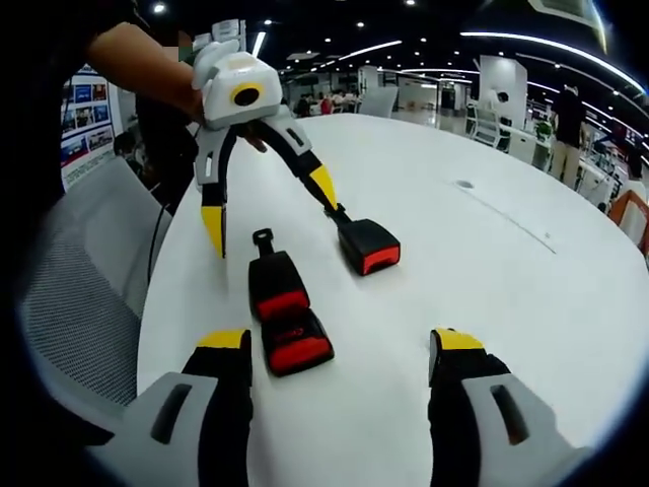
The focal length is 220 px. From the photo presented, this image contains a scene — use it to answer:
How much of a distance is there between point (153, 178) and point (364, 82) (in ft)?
20.566

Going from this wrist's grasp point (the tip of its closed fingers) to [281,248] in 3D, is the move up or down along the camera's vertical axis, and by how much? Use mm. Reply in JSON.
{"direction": "up", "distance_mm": 48}

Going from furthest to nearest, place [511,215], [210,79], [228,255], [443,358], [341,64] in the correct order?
[341,64]
[511,215]
[228,255]
[210,79]
[443,358]

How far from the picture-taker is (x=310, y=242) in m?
0.269

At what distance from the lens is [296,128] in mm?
193

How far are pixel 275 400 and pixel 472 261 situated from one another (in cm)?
24.9

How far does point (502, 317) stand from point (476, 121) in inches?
119.73

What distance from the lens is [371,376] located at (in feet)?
0.439

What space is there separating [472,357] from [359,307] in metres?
0.128

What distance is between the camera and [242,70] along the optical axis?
0.406 feet

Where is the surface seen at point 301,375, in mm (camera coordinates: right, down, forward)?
(-23, 106, 138)

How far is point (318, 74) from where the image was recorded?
5146 mm

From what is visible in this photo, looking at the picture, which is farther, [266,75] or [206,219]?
[206,219]

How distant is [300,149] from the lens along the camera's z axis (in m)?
0.195

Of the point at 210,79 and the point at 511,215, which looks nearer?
the point at 210,79

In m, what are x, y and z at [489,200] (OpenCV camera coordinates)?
(0.309, -0.072, 0.333)

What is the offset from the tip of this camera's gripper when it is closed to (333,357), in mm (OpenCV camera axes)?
(-3, 30, 20)

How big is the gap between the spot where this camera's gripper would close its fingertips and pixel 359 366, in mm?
44

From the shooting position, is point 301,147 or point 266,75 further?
point 301,147

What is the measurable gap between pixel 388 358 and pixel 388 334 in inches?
0.90

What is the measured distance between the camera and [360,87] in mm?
5091

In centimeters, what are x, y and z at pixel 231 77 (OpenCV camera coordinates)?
(-8.0, -12.8, 12.2)

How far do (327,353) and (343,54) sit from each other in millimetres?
7091

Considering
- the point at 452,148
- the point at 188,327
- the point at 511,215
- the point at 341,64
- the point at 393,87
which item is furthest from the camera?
the point at 341,64

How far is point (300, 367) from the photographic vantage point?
136 mm

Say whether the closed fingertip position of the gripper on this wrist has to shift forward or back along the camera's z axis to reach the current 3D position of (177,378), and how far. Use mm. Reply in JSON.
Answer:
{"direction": "back", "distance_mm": 75}

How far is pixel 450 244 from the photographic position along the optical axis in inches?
9.67
